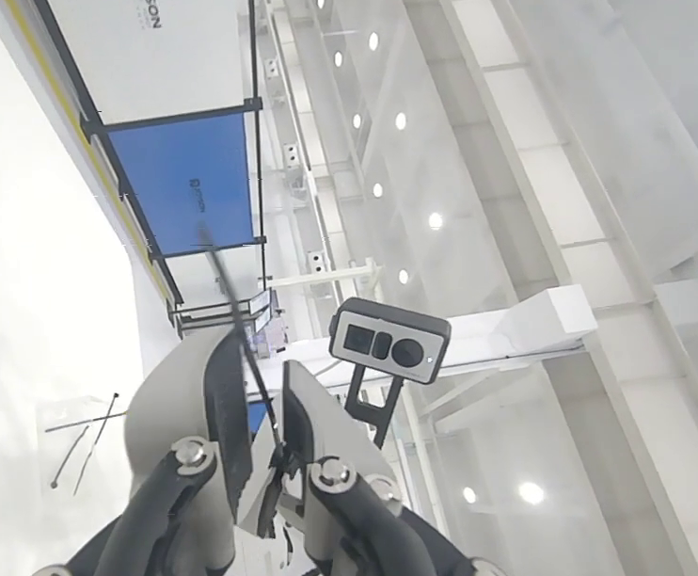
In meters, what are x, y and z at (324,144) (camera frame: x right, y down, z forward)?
(-0.464, -2.270, 7.420)

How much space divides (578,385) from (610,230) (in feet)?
5.584

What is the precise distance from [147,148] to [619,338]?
14.408ft

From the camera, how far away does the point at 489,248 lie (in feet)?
17.625

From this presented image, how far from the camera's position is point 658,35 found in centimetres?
489.3

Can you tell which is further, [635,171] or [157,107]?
[635,171]

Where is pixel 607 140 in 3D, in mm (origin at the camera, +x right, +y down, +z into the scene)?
(2669, -1496, 5445)

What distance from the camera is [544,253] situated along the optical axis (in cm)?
560.4

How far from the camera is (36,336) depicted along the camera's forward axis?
0.331 m

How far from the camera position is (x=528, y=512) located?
4.788 metres

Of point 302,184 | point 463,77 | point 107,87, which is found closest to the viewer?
point 107,87

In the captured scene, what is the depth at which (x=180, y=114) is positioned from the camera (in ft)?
8.179

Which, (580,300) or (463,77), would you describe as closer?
(580,300)

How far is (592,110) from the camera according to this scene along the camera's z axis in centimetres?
561.9

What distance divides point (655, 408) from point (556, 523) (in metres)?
1.520

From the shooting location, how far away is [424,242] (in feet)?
20.195

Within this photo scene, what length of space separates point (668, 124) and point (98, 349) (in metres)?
5.779

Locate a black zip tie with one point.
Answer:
(233,303)
